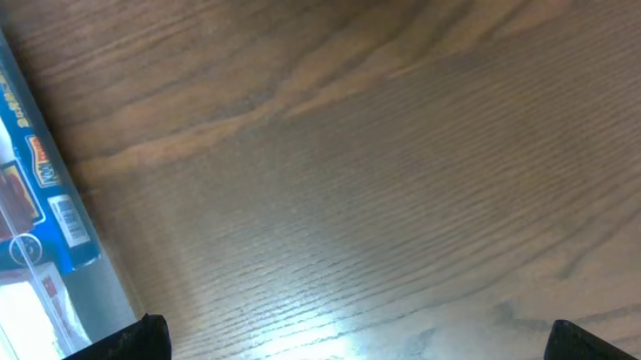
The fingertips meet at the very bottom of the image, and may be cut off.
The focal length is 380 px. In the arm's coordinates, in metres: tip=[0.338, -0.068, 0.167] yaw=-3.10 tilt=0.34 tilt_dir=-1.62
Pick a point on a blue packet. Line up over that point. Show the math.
Blue packet: pixel (40, 233)
Spot straight below the gripper: (351, 234)
Error right in the image ~ -0.196 m
Error up in the image ~ 0.006 m
Image right, in the arm's axes = (cos(yaw), sin(yaw)) = (cos(-3.10), sin(-3.10)) = (-0.999, -0.042)
Image up, in the arm's axes = (-sin(yaw), cos(yaw)) = (0.042, -0.999)
Move = error right * image right + error up * image up = -0.196 * (-0.999, -0.042) + 0.006 * (0.042, -0.999) = (0.196, 0.002) m
Target = tip + move = (0.338, -0.068) + (0.196, 0.002) = (0.534, -0.066) m
Length of the move = sqrt(0.196**2 + 0.002**2) = 0.196 m
Lined up before the move (within 0.02 m)? 0.196 >= 0.02, so no
